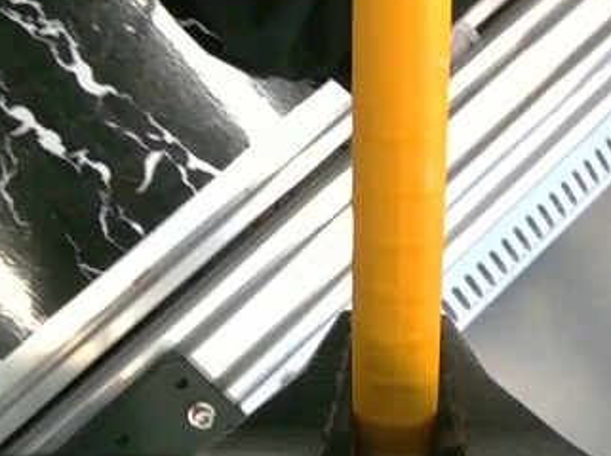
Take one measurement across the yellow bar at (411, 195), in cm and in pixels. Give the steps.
Actual span: about 1.2 cm
Edges: (354, 195), (443, 196)
Span in the image = sqrt((443 - 354)^2 + (196 - 195)^2) = 89 px
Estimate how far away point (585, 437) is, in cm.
8.2
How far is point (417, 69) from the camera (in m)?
0.09
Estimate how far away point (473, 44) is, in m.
0.44
